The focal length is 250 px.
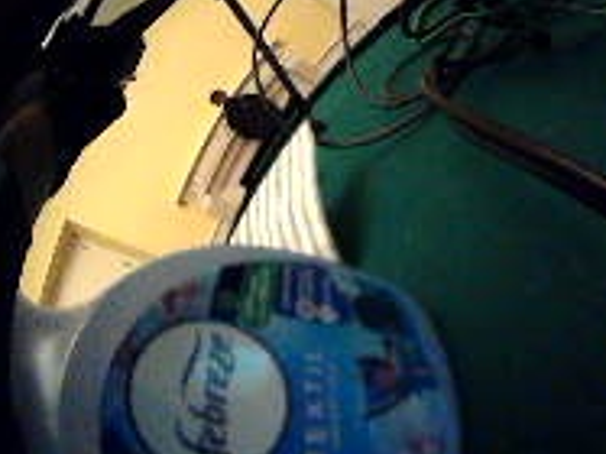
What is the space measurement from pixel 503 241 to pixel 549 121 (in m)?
0.072

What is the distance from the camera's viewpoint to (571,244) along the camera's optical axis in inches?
2.06

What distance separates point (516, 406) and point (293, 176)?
19.8 centimetres

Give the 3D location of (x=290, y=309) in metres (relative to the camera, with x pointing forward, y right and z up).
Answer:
(0.062, -0.004, -0.021)

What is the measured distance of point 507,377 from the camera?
0.176 feet

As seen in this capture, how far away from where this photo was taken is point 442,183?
13.1 centimetres

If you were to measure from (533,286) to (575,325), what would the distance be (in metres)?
0.022

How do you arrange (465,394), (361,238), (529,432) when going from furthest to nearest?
(361,238) > (465,394) > (529,432)

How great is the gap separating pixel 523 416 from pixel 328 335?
0.234 ft

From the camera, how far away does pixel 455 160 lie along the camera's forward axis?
12.9 centimetres

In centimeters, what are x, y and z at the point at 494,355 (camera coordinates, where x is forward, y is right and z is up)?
(6.3, 6.9, -4.4)

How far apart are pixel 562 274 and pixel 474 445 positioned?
71 mm

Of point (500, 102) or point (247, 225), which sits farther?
point (247, 225)

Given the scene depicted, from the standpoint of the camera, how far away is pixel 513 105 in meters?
0.104

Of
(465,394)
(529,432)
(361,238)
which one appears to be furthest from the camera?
(361,238)

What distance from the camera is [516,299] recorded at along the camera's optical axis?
0.214ft

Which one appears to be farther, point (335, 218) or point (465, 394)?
point (335, 218)

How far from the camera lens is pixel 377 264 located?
0.154 metres

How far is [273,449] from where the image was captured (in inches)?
1.37

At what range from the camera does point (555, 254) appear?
5.7 centimetres

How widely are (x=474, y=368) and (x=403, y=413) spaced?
0.134 ft

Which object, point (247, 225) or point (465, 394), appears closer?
point (465, 394)

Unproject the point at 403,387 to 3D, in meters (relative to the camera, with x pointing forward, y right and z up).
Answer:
(0.058, 0.028, -0.047)
